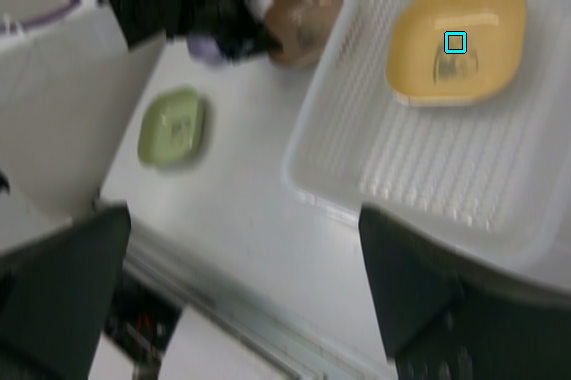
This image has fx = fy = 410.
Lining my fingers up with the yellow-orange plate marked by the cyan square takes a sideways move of two hundred forty-two millimetres right.
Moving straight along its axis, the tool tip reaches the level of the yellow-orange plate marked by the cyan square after three hundred forty-three millimetres.
